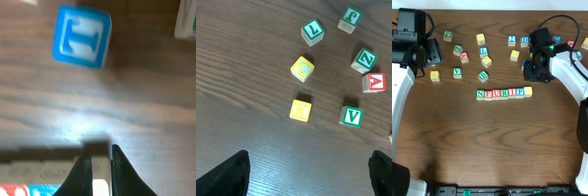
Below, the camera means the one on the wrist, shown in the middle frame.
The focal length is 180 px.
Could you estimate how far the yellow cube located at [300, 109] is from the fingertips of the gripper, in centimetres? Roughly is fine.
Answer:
Straight-line range from the fingertips to the yellow cube located at [300, 109]: 19 centimetres.
